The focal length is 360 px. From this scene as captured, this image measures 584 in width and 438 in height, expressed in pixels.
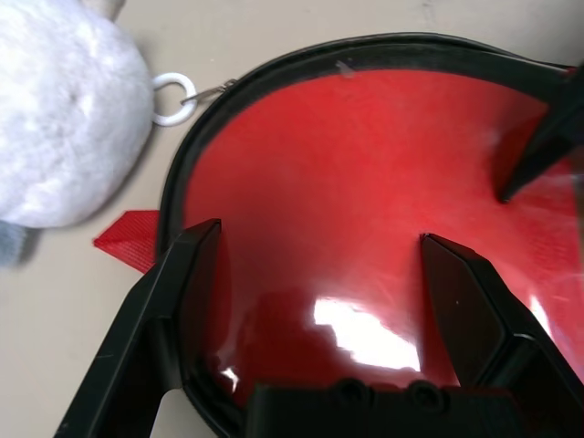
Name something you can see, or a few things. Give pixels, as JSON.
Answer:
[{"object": "white ring", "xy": [174, 96]}, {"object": "ball", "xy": [64, 137]}]

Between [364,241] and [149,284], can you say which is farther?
[364,241]

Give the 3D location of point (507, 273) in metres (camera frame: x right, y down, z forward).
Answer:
(0.084, 0.020, 0.141)

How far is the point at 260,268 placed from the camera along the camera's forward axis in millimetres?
143

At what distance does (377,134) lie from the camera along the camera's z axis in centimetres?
16.3

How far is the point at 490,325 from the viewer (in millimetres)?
87

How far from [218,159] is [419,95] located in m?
0.099

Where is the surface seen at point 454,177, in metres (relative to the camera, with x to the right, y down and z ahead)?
(0.069, -0.019, 0.156)

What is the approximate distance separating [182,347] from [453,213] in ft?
0.386

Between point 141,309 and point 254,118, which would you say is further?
point 254,118

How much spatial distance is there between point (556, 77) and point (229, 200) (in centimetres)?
15.9

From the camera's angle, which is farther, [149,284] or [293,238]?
[293,238]

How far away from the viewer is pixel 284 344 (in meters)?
0.133

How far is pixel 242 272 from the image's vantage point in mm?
143

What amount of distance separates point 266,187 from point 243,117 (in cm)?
4.0

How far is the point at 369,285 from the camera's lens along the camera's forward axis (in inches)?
5.43

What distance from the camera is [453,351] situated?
0.105 m

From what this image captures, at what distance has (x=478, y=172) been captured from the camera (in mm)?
156
